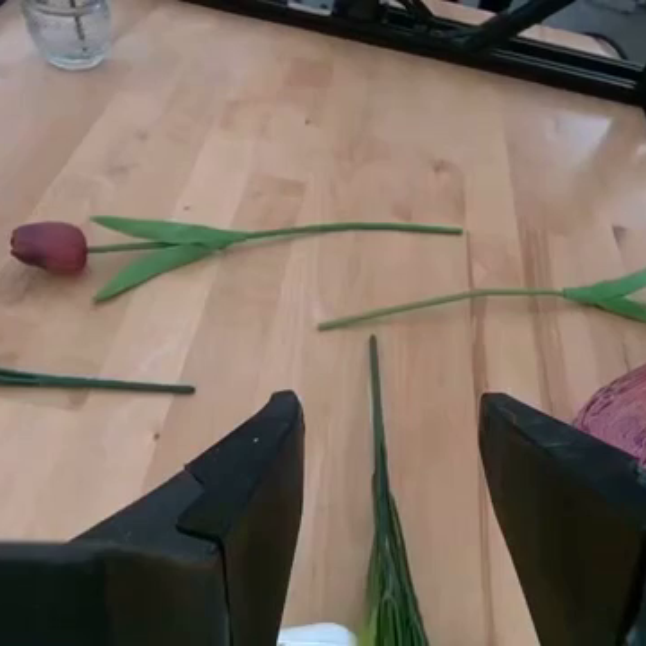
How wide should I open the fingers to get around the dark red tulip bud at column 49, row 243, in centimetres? 3.0 centimetres
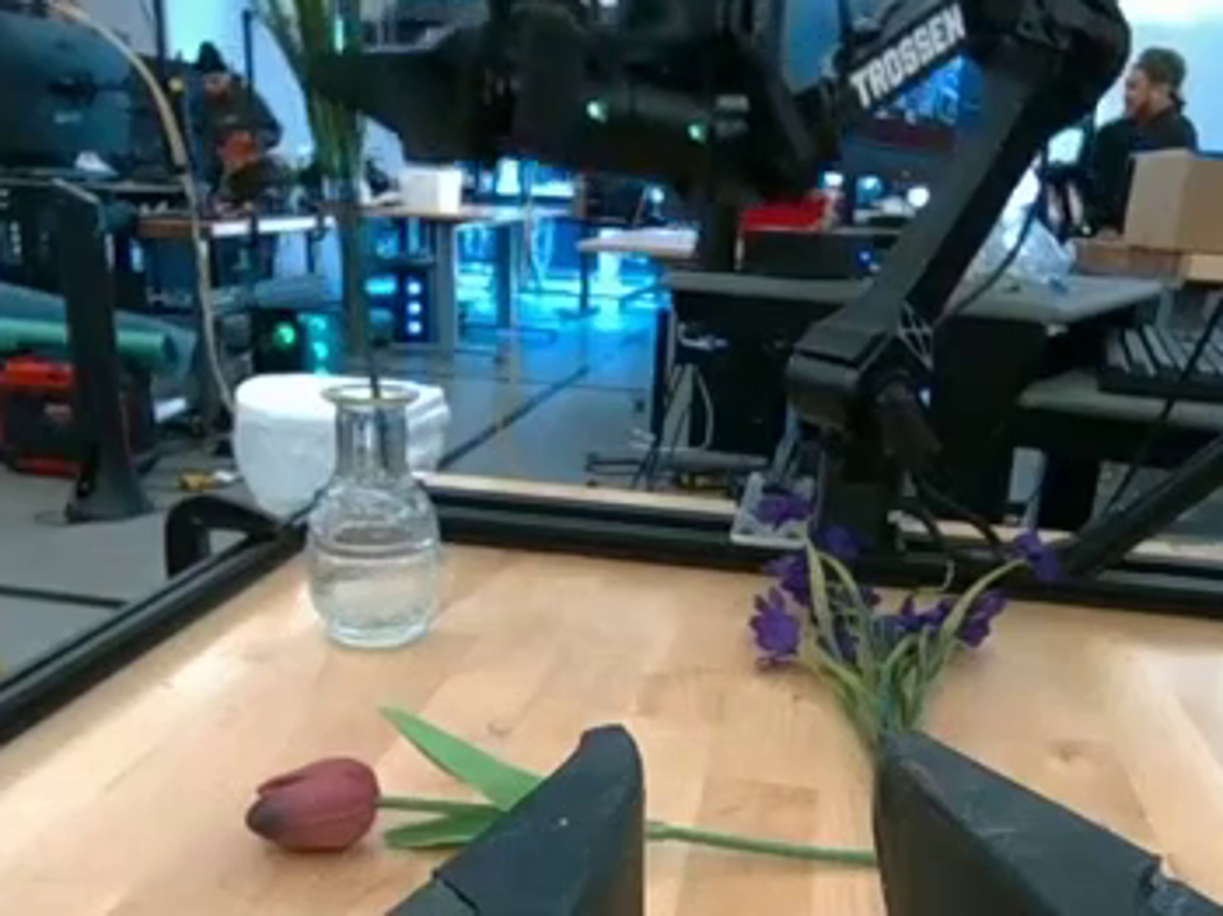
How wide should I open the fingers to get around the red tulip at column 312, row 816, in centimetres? 4.3 centimetres
